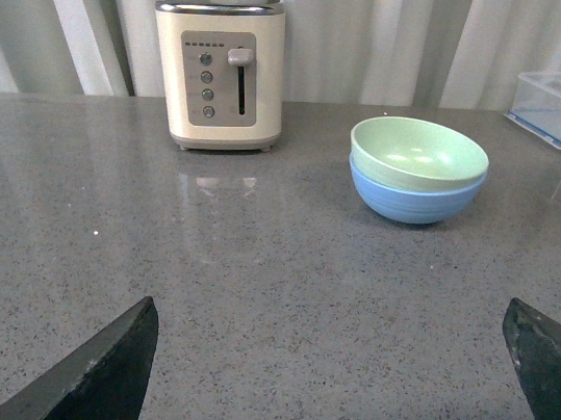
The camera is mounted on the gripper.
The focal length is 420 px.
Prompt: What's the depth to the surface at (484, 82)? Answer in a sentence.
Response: Looking through the camera, the surface at (484, 82) is about 769 mm away.

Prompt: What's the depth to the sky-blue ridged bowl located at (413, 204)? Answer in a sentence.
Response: Looking through the camera, the sky-blue ridged bowl located at (413, 204) is about 387 mm away.

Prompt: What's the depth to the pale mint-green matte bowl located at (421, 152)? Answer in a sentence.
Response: Looking through the camera, the pale mint-green matte bowl located at (421, 152) is about 487 mm away.

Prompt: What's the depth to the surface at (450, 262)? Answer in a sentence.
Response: Looking through the camera, the surface at (450, 262) is about 376 mm away.

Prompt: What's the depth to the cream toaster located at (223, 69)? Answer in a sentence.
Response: Looking through the camera, the cream toaster located at (223, 69) is about 496 mm away.

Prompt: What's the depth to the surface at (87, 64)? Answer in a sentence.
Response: Looking through the camera, the surface at (87, 64) is about 752 mm away.

